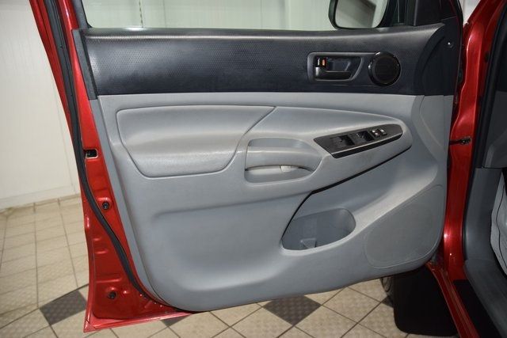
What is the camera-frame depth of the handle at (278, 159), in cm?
95.9
